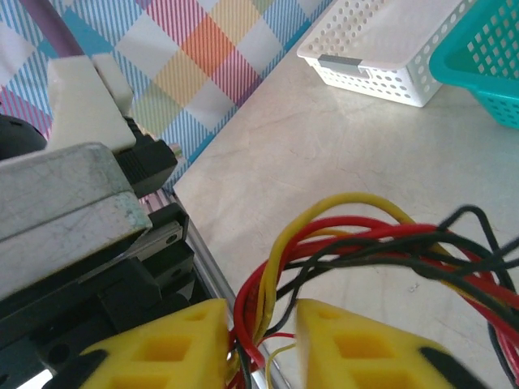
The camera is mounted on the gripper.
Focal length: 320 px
distance from camera to the teal basket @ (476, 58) ... 0.303 meters
lateral correction for the teal basket ... Right
